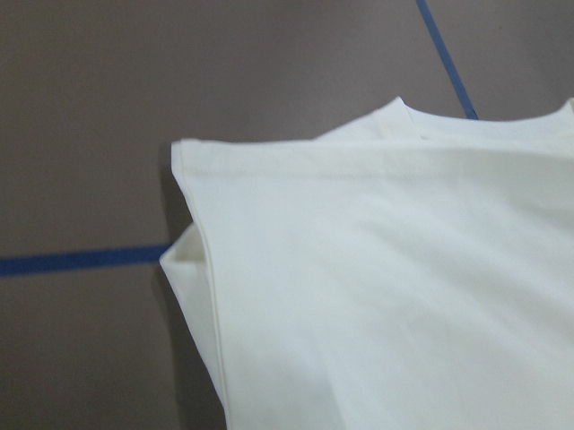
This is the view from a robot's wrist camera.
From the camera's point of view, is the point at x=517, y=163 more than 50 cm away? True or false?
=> False.
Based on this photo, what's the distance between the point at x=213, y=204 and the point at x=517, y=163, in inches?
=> 8.4 in.
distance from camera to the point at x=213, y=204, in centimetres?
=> 22.4 cm.
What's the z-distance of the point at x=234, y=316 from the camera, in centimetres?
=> 20.1 cm.
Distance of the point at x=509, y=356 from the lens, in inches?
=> 9.1 in.
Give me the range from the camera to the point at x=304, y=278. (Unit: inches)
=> 8.6 in.
